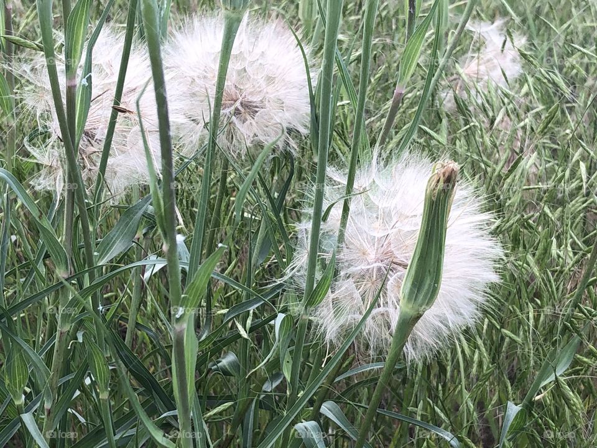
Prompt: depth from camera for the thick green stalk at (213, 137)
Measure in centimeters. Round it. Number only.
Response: 42

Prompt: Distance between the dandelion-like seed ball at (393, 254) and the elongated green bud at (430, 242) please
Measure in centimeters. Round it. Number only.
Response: 9

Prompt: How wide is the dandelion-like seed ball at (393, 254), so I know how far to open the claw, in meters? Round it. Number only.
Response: 0.10

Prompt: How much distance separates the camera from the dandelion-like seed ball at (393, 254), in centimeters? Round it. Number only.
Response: 45

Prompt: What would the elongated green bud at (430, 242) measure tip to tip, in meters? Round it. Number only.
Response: 0.06

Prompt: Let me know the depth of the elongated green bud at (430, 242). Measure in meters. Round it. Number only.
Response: 0.36

